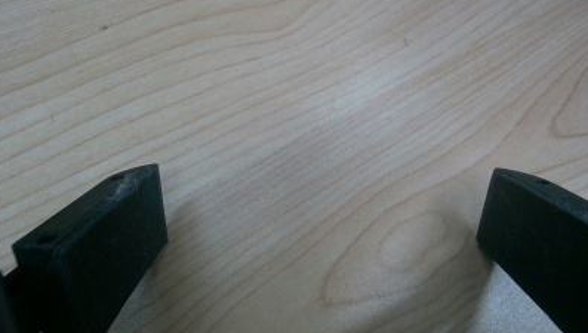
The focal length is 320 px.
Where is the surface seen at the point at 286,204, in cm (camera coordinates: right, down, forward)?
(-0.2, 1.2, 10.1)

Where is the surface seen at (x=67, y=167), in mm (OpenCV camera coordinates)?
(-75, 0, 106)

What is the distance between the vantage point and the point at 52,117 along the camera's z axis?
114 millimetres

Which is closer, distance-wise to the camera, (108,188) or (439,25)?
(108,188)

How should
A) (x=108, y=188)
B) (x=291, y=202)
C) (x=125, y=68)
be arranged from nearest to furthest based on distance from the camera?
(x=108, y=188) → (x=291, y=202) → (x=125, y=68)

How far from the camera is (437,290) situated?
91mm

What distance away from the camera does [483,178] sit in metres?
0.106

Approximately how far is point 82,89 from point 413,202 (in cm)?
12.5

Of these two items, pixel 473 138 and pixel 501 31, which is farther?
pixel 501 31

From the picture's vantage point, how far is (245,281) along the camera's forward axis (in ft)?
0.300

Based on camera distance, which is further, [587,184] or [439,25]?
[439,25]

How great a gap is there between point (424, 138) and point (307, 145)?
4.1 centimetres

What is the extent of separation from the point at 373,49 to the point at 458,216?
71 mm

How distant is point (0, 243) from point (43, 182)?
0.068 ft

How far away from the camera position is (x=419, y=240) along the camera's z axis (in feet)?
0.318

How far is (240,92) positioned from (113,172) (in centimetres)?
5.1

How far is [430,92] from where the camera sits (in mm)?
120

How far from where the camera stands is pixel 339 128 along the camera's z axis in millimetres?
113

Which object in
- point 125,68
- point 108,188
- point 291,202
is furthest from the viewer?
point 125,68

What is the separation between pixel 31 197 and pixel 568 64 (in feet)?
0.656

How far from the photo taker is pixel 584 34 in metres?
0.133

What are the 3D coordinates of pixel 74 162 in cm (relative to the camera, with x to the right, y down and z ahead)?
(-7.3, -0.2, 10.7)

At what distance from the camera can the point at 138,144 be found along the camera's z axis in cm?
11.0
